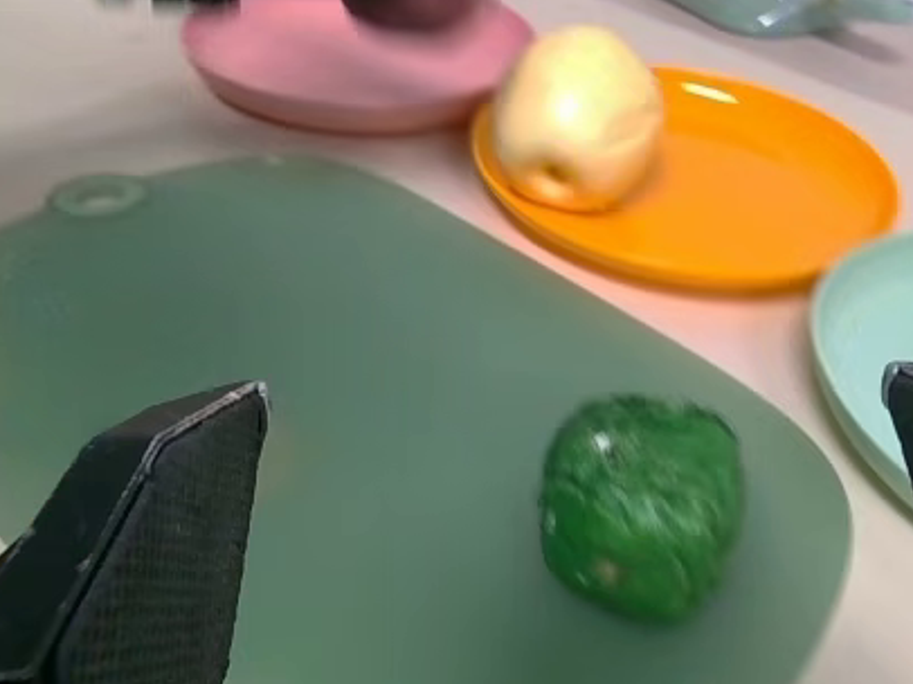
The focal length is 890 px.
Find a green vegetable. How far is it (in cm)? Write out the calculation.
Pixel: (639, 502)
Endpoints: (623, 617), (656, 399)
Size in the image = √((656 − 623)² + (617 − 399)²) = 220 px
Physical size ≈ 5.6 cm
Distance from the camera = focal length × physical size / size in the image = 890 × 5.6 / 220 = 22.7 cm
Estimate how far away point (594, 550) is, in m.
0.212
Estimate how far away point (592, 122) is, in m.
0.361
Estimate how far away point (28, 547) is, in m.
0.064
